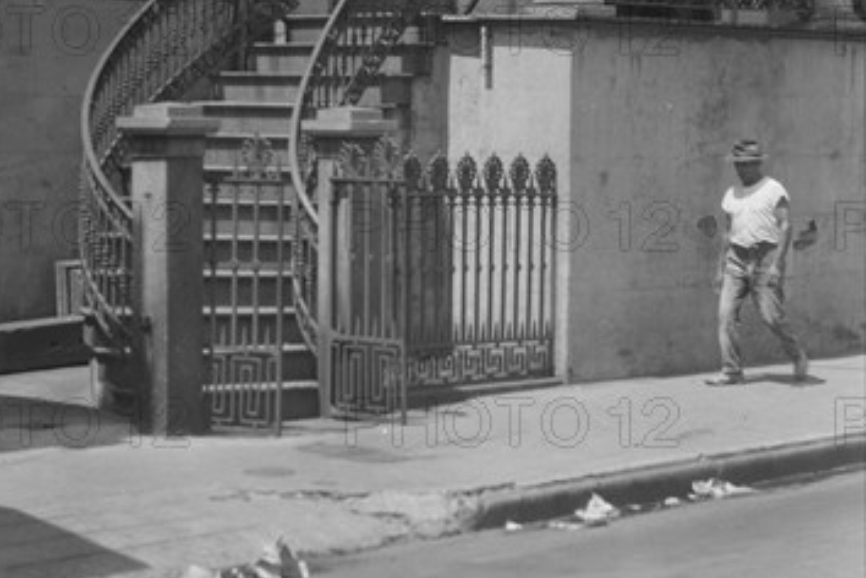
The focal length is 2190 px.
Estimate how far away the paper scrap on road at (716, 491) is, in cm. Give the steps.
Opposite edges: (689, 493), (752, 489)
True size ≈ 35.4 cm
Size in the image = √((752 - 689)² + (493 - 489)²) = 63 px
Depth = focal length × true size / size in the image = 2190 × 35.4 / 63 = 1230.6 cm
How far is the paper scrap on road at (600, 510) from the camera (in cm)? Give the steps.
Opposite edges: (581, 526), (607, 500)
True size ≈ 19.1 cm
Size in the image = √((607 - 581)² + (526 - 500)²) = 37 px
Depth = focal length × true size / size in the image = 2190 × 19.1 / 37 = 1130.5 cm
